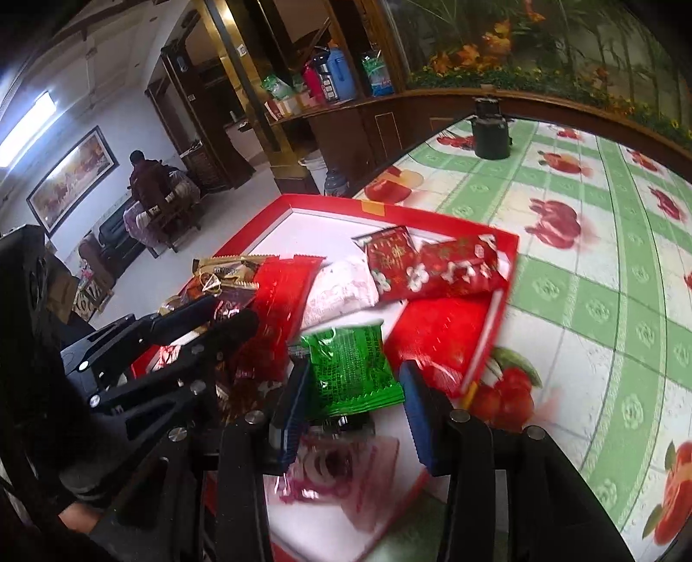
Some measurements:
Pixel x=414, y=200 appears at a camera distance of 0.290 m.
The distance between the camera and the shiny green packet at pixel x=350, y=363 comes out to 0.118 m.
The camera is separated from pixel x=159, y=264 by 2.475 m.
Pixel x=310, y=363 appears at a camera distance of 0.116 m.
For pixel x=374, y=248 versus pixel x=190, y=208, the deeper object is pixel x=190, y=208.
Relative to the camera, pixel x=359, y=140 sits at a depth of 1.307 m.
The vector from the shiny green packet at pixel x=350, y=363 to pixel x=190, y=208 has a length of 3.462 m.
